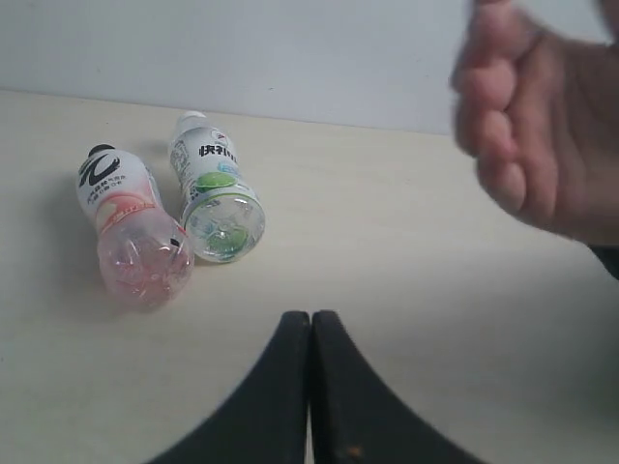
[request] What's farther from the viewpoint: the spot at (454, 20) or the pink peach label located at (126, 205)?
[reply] The spot at (454, 20), it's more distant.
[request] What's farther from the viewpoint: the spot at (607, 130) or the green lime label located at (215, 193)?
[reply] The green lime label located at (215, 193), it's more distant.
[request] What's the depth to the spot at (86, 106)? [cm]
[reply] The depth is 68.9 cm.
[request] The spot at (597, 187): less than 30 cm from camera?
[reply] Yes
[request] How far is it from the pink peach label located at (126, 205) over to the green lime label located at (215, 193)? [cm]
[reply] About 6.6 cm apart.
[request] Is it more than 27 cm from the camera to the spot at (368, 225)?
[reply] Yes
